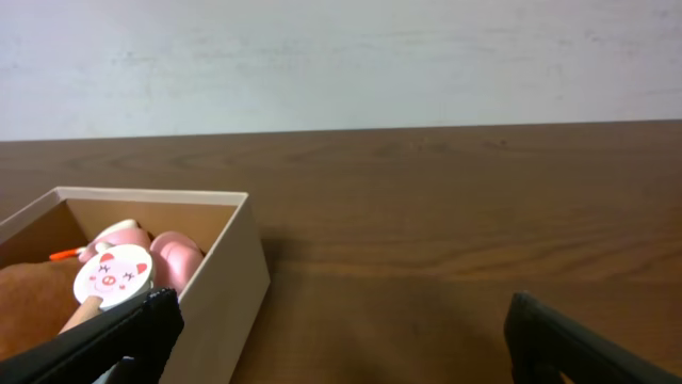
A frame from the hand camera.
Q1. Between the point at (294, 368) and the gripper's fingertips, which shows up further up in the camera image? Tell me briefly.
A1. The gripper's fingertips are further up in the camera image.

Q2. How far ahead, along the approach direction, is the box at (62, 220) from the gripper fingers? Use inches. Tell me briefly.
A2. Something like 7.5in.

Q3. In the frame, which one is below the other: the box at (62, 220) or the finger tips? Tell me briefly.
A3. In the frame, the finger tips are below the box at (62, 220).

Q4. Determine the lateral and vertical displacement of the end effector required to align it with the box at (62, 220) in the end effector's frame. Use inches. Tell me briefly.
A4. It's 9.6in left and 3.1in down.

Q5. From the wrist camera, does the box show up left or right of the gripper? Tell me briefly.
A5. My answer: left.

